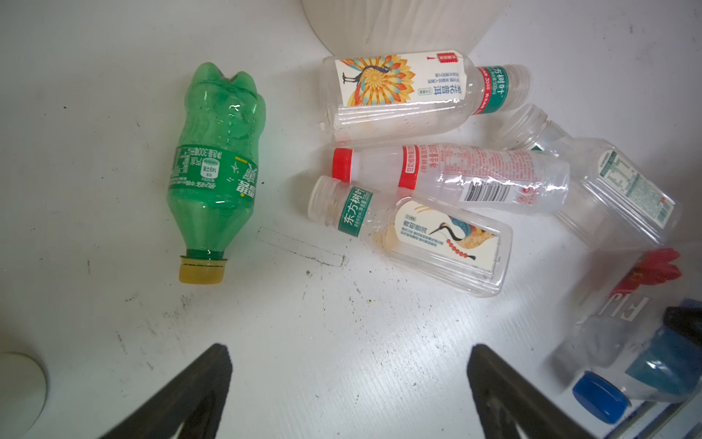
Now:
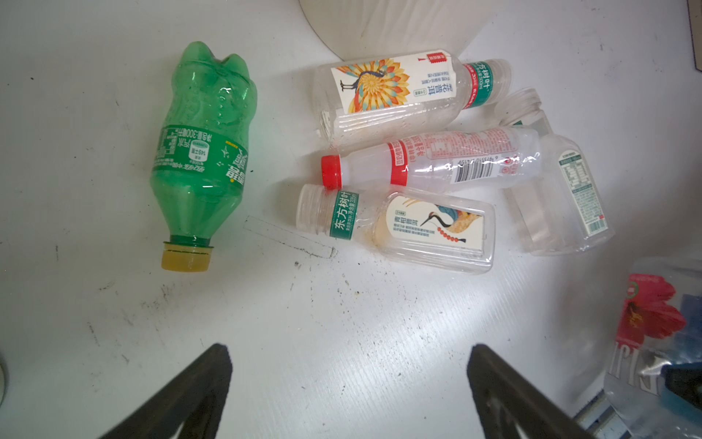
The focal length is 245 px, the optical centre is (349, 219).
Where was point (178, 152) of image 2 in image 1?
[190, 171]
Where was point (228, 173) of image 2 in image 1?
[239, 188]
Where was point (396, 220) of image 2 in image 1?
[405, 224]
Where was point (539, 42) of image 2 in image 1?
[559, 31]
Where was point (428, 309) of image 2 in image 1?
[443, 317]
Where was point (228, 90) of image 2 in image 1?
[237, 107]
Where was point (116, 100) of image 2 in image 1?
[136, 121]
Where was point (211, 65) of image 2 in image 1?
[220, 84]
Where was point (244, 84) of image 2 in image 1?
[252, 99]
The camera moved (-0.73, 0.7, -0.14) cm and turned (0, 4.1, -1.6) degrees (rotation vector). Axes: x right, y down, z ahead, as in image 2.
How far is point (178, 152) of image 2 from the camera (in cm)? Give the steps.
Same point in image 1: (190, 171)
Lens distortion: small
With the camera's turn undone = (190, 171) rotated by (0, -4.1, 1.6) degrees = (165, 164)
Parallax in x = 165 - 178 = -13 px
Pixels from centre = 165 - 349 = -184 px
Depth = (focal length * move right - pixels from centre * move ahead) / parallax = (245 * (-0.73) - (-184) * (-0.14)) / (-13) = (-178.85 - 25.76) / (-13) = -204.61 / (-13) = 15.7 cm
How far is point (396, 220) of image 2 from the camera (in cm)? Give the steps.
Same point in image 1: (405, 224)
Lens distortion: small
With the camera's turn undone = (405, 224) rotated by (0, -4.1, 1.6) degrees = (387, 225)
Parallax in x = 387 - 396 = -9 px, too small to triangulate
Depth by eye: about 19.0 cm
